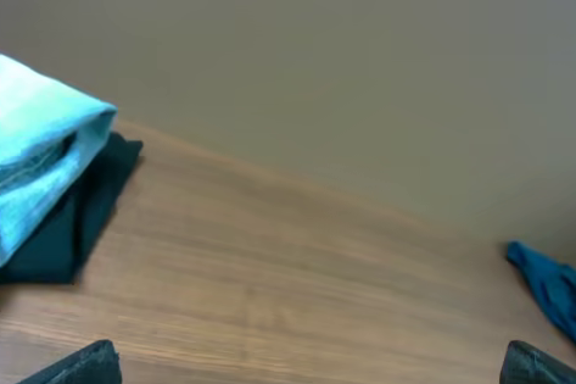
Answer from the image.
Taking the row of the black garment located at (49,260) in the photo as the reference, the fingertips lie below it.
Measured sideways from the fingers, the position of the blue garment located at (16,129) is 24.7 cm left.
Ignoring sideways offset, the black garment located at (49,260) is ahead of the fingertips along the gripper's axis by 18.3 cm.
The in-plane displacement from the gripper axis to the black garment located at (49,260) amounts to 20.1 cm left and 8.6 cm down.
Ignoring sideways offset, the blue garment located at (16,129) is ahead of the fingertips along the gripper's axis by 25.4 cm.
